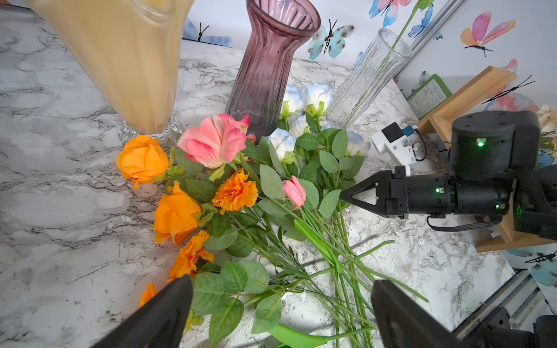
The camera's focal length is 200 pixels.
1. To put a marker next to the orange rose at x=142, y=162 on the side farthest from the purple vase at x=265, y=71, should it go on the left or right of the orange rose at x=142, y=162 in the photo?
Left.
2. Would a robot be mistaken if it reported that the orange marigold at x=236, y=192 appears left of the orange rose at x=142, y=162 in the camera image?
Yes.
